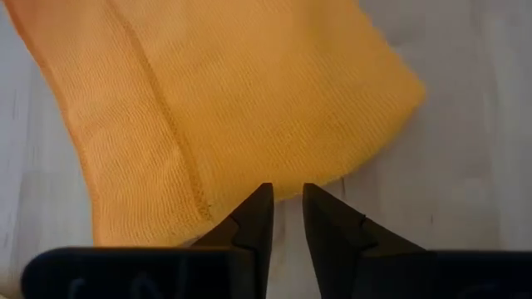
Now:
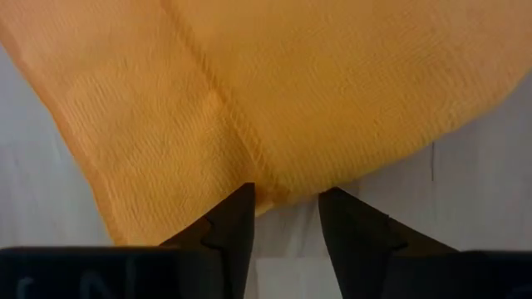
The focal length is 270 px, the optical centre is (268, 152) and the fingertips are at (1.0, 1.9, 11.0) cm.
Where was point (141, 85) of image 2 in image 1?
[135, 136]
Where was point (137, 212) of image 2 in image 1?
[113, 225]
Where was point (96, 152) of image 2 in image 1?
[100, 181]
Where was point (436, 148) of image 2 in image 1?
[345, 183]
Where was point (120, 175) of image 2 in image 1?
[112, 198]
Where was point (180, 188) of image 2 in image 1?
[147, 207]
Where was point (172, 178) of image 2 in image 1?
[143, 199]
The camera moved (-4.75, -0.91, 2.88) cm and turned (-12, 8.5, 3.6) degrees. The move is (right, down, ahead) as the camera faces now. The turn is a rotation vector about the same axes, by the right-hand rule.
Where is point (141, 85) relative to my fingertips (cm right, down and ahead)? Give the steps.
In image 1: (135, 136)
Lens distortion: small
Without the rotation = (135, 136) rotated by (12, -8.5, -3.6) degrees = (72, 84)
Disparity in x = 72 - 141 = -69 px
Pixels from centre = 72 - 268 = -196 px
Depth = (focal length * move right - pixels from centre * move ahead) / disparity = (270 * (-4.75) - (-196) * 2.88) / (-69) = (-1282.5 - (-564.48)) / (-69) = -718.02 / (-69) = 10.4 cm
Right of the camera = (x - centre x) * depth / focal length = (141 - 268) * 10.4 / 270 = -4.9 cm
Down from the camera = (y - centre y) * depth / focal length = (85 - 152) * 10.4 / 270 = -2.6 cm
Offset = (right, down, depth) - fingertips = (-4.9, -2.6, 10.4) - (1.0, 1.9, 11.0) = (-5.9, -4.5, -0.6) cm
Would closing now pinch that exact spot? no
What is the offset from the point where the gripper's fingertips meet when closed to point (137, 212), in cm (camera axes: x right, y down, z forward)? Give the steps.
In image 1: (113, 225)
Lens distortion: small
Without the rotation = (113, 225) rotated by (12, -8.5, -3.6) degrees = (66, 182)
Disparity in x = 66 - 137 = -71 px
Pixels from centre = 66 - 268 = -202 px
Depth = (focal length * move right - pixels from centre * move ahead) / disparity = (270 * (-4.75) - (-202) * 2.88) / (-71) = (-1282.5 - (-581.76)) / (-71) = -700.74 / (-71) = 9.9 cm
Right of the camera = (x - centre x) * depth / focal length = (137 - 268) * 9.9 / 270 = -4.8 cm
Down from the camera = (y - centre y) * depth / focal length = (212 - 152) * 9.9 / 270 = 2.2 cm
Offset = (right, down, depth) - fingertips = (-4.8, 2.2, 9.9) - (1.0, 1.9, 11.0) = (-5.8, 0.3, -1.1) cm
Would closing now pinch that exact spot? no
